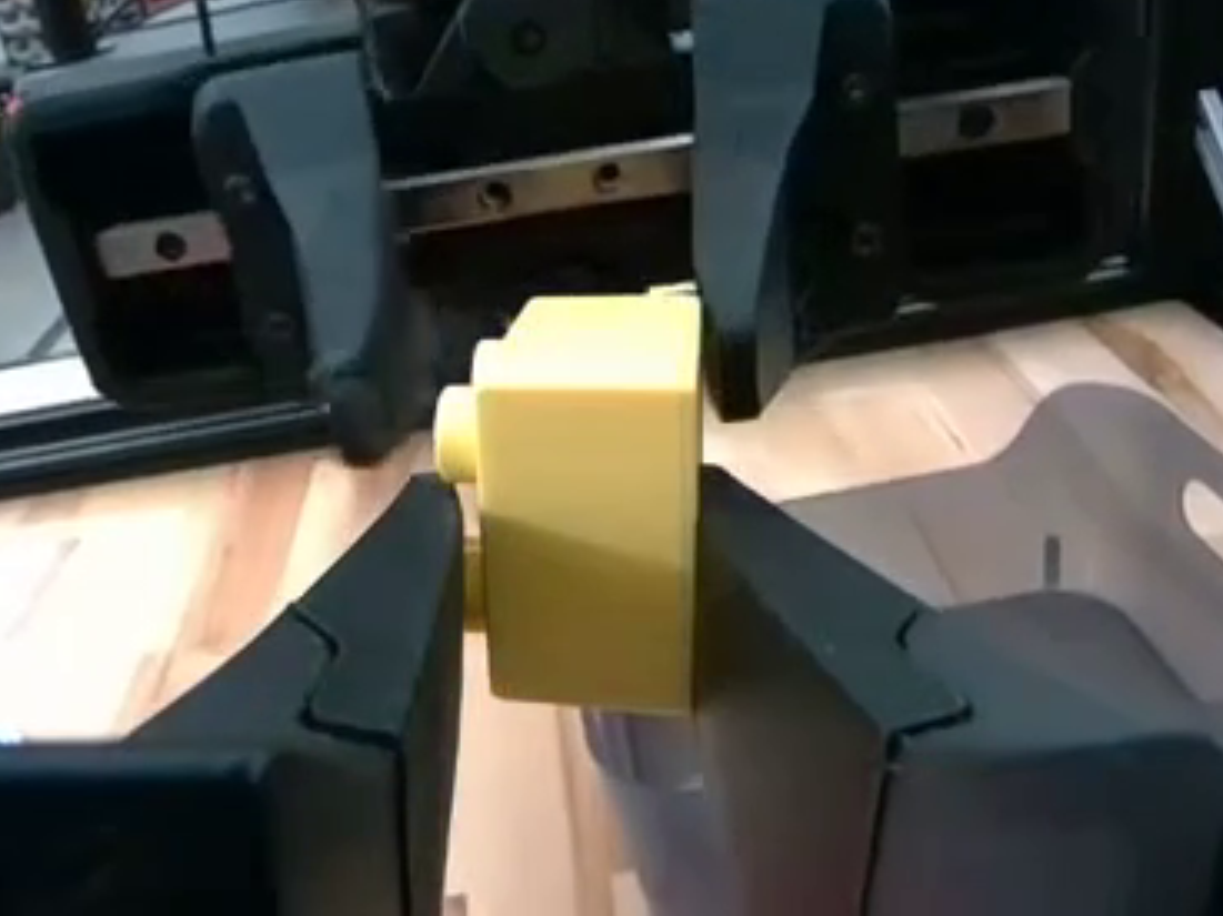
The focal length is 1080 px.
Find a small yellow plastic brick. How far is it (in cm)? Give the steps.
Location: (571, 428)
Opposite edges: (476, 498), (696, 504)
Span in pixels = sqrt((696 - 476)^2 + (504 - 498)^2) = 220 px
Real span: about 1.9 cm
Distance = focal length * real span / span in pixels = 1080 * 1.9 / 220 = 9.3 cm
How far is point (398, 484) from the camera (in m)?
0.53
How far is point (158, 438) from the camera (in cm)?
59.6
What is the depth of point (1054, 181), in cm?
18.1
